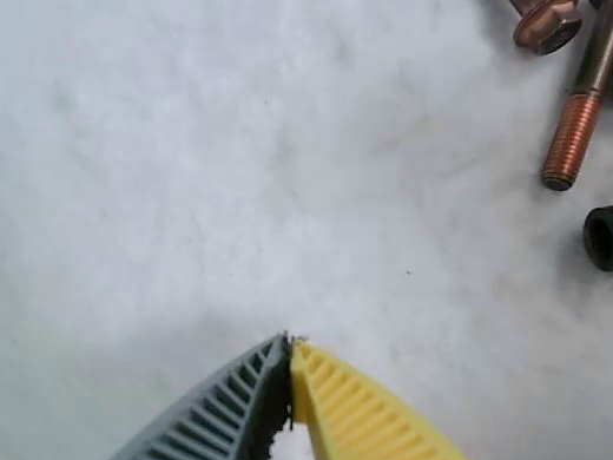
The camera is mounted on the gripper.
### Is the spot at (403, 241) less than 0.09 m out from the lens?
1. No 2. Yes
1

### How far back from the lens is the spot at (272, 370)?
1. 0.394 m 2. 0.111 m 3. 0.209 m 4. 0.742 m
2

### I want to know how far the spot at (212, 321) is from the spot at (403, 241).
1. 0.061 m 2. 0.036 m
1

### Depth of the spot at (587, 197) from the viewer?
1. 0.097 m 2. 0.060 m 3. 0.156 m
3

